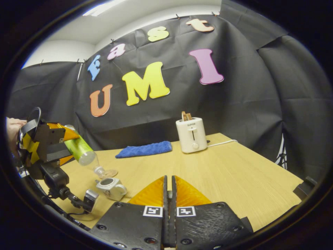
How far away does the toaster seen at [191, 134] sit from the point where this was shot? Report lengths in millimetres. About 470mm.
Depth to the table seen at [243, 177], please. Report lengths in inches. Maybe 7.8in.
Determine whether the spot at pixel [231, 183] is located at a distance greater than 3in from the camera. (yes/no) yes
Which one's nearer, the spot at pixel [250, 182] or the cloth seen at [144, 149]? Closer: the spot at pixel [250, 182]
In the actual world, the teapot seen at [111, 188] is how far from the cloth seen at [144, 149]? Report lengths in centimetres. My estimate is 46.1cm.
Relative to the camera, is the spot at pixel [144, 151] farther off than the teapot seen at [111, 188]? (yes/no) yes
